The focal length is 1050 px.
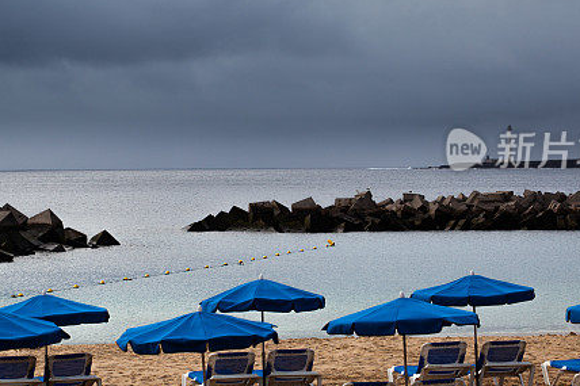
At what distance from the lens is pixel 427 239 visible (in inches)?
2478

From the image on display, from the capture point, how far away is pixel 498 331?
2511 centimetres

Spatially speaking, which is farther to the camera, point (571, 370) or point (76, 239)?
point (76, 239)

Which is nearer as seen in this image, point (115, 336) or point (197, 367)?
point (197, 367)

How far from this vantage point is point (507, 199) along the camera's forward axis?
8054 cm

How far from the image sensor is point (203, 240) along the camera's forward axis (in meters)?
63.7

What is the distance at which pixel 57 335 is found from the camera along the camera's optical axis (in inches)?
485

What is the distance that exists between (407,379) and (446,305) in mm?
2202

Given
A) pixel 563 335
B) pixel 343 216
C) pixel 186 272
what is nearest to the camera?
pixel 563 335

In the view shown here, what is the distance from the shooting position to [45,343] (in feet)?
39.9

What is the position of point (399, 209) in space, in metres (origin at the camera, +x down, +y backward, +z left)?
(1.07, -71.37, -7.26)

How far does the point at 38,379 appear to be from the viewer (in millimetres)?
15547

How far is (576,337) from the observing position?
23298 mm

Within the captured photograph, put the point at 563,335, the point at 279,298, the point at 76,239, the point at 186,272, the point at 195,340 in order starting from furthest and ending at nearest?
the point at 76,239 → the point at 186,272 → the point at 563,335 → the point at 279,298 → the point at 195,340

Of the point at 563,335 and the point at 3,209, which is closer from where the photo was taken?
the point at 563,335

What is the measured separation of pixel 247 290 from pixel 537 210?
5945 cm

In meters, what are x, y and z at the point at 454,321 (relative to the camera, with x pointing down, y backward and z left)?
(1.66, -13.91, -2.12)

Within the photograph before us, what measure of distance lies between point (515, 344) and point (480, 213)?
57047 mm

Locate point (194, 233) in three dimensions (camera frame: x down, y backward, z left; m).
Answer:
(2.72, -70.07, 6.38)

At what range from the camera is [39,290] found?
123 feet

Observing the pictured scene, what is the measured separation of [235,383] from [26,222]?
4216 centimetres

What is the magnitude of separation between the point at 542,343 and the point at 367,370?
17.1 feet

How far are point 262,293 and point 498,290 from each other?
137 inches
